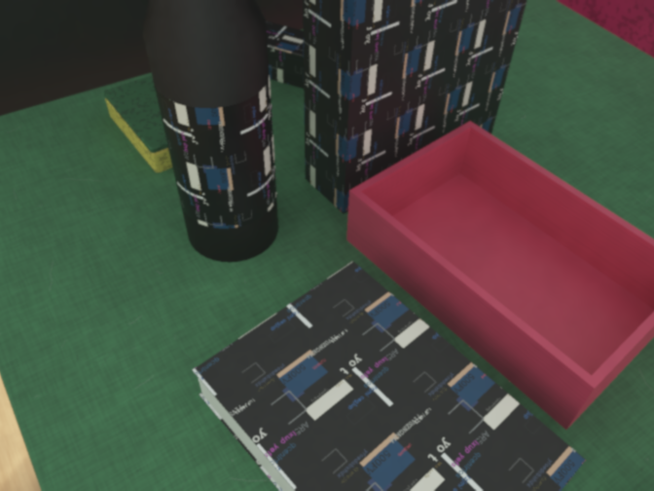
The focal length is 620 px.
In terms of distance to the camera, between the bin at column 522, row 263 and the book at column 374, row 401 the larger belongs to the bin.
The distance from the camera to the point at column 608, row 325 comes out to 46.7 centimetres.
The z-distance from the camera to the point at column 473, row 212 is 54.7 centimetres.
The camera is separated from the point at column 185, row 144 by 42.4 centimetres.
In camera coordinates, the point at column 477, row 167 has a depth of 55.9 centimetres.
